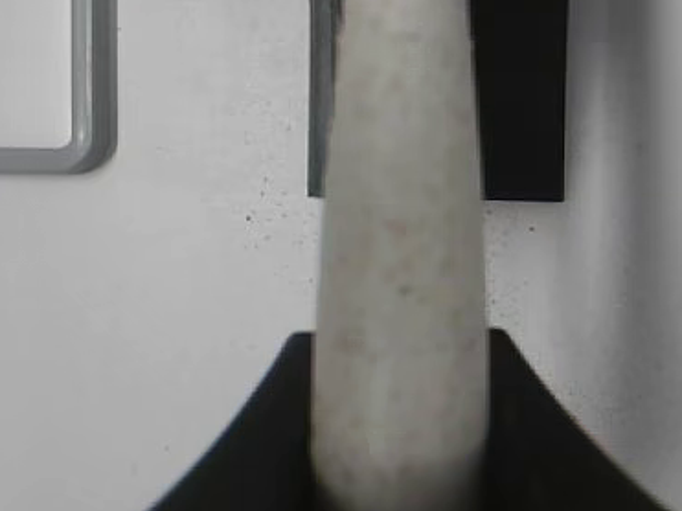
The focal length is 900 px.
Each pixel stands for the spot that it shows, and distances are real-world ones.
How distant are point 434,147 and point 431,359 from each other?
20 mm

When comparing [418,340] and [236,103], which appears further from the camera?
[236,103]

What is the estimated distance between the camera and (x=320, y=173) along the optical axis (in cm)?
28.0

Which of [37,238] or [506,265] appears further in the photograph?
[37,238]

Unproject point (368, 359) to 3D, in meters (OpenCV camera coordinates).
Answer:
(0.003, 0.009, 0.083)

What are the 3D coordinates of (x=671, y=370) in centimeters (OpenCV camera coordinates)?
(10.1, 3.5, 27.2)

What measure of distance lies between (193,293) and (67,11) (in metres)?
0.10

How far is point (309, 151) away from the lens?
284 mm

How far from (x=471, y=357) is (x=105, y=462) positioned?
24.6 cm

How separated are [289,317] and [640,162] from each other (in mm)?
120

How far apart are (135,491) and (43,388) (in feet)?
0.15

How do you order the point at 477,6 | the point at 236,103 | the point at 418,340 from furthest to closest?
the point at 236,103 → the point at 477,6 → the point at 418,340

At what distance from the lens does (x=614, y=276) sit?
0.892ft

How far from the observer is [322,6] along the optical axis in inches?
10.92

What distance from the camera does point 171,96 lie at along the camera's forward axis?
0.954 feet

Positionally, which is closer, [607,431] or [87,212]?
[607,431]

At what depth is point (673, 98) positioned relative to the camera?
0.26 m

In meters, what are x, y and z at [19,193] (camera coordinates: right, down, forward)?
(-0.104, -0.020, 0.303)

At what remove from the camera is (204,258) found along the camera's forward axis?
0.967ft

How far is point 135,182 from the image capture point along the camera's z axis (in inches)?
11.65

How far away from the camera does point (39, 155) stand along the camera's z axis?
11.59 inches

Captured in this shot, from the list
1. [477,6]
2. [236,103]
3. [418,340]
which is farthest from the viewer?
[236,103]

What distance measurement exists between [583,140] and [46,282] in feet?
0.58
